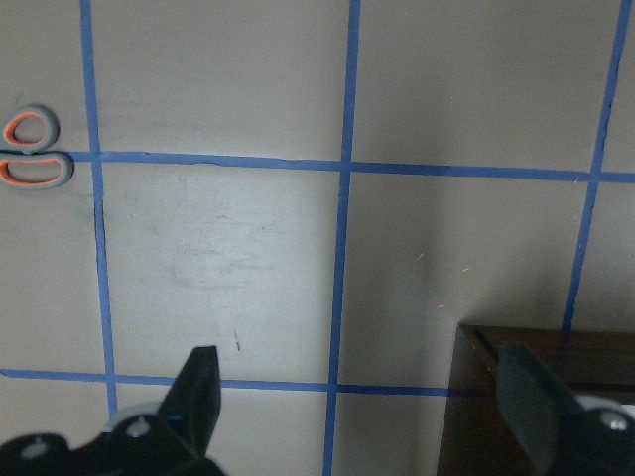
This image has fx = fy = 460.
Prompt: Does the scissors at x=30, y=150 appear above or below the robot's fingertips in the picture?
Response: above

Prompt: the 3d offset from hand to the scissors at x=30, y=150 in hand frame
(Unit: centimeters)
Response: left 29.4, up 6.1, forward 28.4

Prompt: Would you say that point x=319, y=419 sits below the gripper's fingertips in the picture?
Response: yes

